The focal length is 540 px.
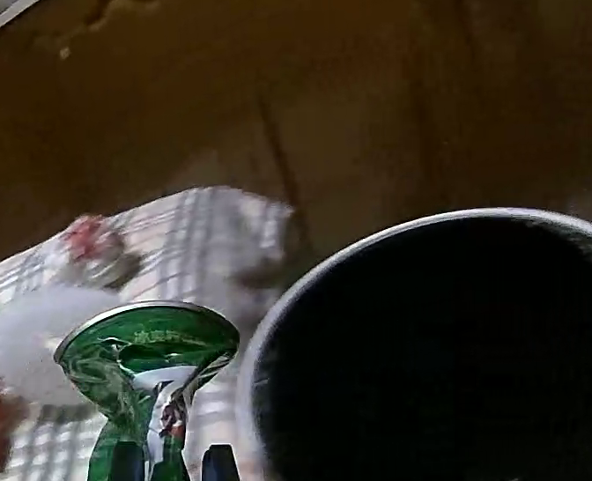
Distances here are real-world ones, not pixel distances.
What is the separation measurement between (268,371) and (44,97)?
149.0 cm

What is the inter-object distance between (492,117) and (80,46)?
3.095 feet

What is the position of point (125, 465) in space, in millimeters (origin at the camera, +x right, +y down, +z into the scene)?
(-32, 44, 96)

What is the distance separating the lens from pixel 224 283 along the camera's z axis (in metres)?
0.350

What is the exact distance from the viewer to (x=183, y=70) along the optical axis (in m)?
0.942

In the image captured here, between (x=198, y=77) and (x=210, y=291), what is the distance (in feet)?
2.259

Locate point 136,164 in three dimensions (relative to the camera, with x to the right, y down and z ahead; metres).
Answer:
(-0.389, -0.196, 1.308)

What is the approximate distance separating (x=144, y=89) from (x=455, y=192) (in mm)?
686

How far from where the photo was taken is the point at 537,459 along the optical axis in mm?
307

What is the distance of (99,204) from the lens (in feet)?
5.414

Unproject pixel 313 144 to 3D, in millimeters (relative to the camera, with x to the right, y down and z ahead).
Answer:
(30, -149, 841)

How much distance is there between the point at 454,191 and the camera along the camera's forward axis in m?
0.700

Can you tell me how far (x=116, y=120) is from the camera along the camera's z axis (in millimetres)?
1229

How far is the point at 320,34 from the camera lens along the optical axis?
69.4cm

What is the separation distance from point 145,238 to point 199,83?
0.585 metres

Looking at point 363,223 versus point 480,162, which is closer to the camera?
point 480,162

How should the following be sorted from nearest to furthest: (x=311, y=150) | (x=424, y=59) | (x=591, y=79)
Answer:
(x=591, y=79) < (x=424, y=59) < (x=311, y=150)

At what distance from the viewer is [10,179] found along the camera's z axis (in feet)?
4.861

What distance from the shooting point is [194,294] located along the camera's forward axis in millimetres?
326

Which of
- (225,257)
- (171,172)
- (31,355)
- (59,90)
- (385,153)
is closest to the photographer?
(31,355)

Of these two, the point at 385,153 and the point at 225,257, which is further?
the point at 385,153

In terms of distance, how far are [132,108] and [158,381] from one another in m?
1.132
